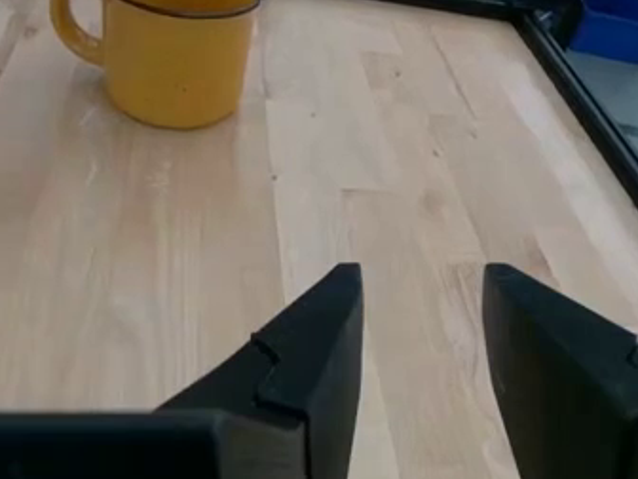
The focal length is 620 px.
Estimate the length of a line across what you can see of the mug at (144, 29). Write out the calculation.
Real size ≈ 14.4 cm
Edge pixels: (49, 10), (247, 50)
Size in the image = √((247 − 49)² + (50 − 10)²) = 202 px
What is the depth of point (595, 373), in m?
0.07
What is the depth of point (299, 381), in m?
0.06
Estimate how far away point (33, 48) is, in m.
0.46
